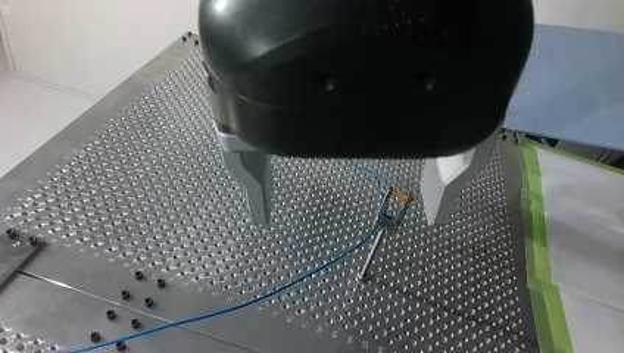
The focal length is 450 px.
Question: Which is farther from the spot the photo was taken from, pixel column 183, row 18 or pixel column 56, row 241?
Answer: I think pixel column 183, row 18.

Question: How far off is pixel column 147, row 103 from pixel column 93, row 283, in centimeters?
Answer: My estimate is 40.4 centimeters.

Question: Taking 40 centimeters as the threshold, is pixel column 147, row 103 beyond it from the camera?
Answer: yep

